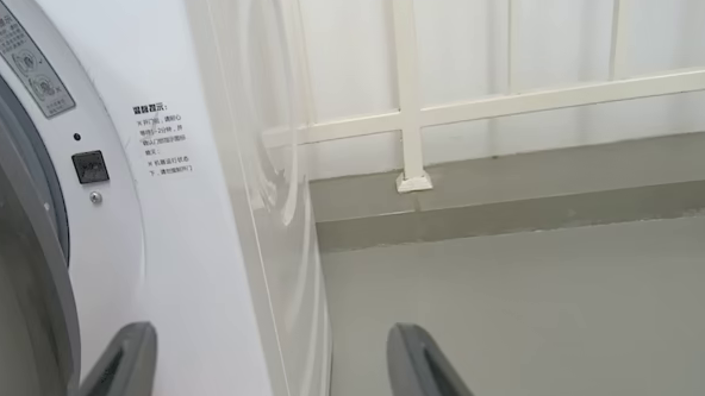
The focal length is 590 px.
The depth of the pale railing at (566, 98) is 135.2 cm.
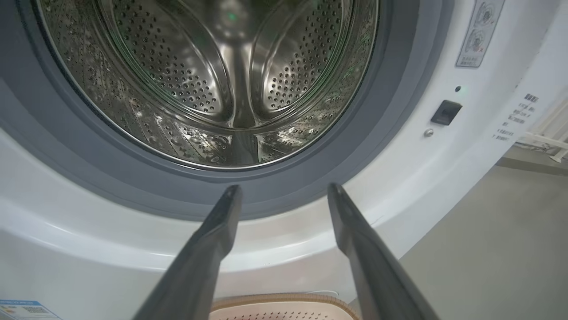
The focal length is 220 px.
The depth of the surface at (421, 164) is 21.9 cm.
